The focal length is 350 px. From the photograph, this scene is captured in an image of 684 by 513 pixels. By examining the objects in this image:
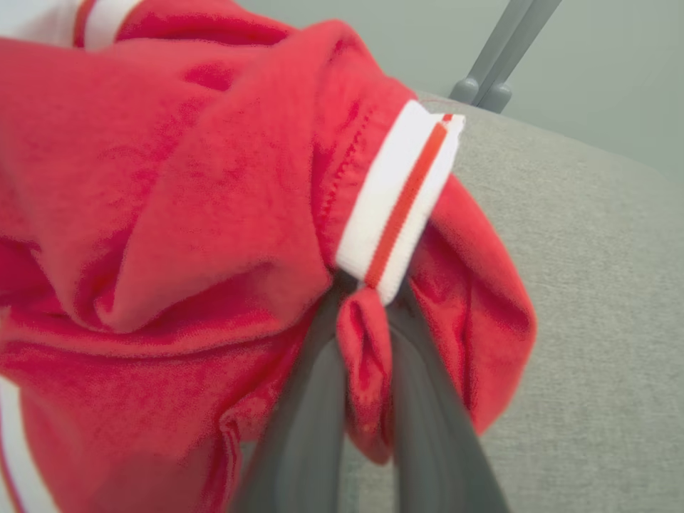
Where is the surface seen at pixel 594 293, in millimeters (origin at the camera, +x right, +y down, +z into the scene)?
(135, 20, 179)

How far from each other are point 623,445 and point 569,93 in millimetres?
590

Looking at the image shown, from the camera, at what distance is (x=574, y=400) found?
0.479 feet

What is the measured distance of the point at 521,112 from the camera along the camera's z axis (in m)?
0.58

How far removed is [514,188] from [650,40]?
496 mm

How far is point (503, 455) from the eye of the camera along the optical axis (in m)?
0.13

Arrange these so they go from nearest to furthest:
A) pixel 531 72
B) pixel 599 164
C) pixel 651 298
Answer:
1. pixel 651 298
2. pixel 599 164
3. pixel 531 72

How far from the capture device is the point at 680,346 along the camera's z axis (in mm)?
175

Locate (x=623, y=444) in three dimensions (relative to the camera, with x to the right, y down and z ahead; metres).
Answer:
(0.120, 0.081, 0.141)

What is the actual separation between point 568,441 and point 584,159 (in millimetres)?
220

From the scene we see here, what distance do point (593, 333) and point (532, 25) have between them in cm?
49.1

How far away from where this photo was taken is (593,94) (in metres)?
0.54

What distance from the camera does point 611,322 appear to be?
0.17m

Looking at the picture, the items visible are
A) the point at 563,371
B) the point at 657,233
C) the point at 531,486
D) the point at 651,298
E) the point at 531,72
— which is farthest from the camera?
the point at 531,72

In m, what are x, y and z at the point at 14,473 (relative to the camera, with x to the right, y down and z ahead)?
(-0.091, 0.061, 0.097)

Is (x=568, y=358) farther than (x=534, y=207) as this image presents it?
No

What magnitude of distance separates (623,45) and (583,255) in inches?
19.45

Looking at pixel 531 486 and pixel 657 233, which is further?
pixel 657 233

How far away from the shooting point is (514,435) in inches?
5.24

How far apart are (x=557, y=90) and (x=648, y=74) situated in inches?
5.23

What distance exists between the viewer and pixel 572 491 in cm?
12.8

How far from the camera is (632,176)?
26.9 cm

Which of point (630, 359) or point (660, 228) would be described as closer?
point (630, 359)
